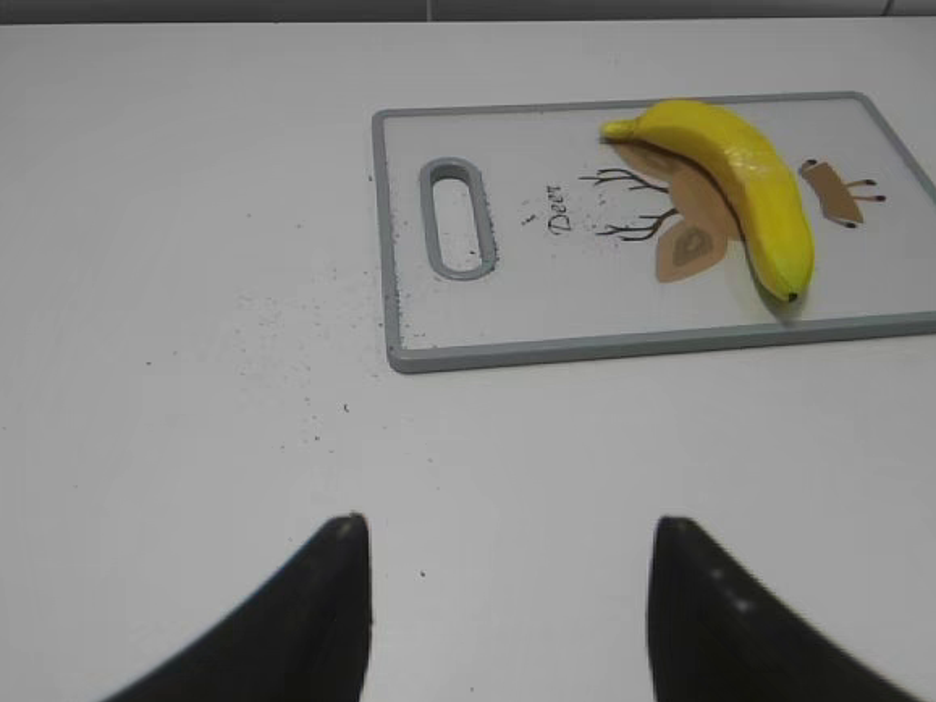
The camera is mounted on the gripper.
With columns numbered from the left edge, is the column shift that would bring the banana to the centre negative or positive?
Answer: negative
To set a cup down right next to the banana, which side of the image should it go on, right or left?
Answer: right
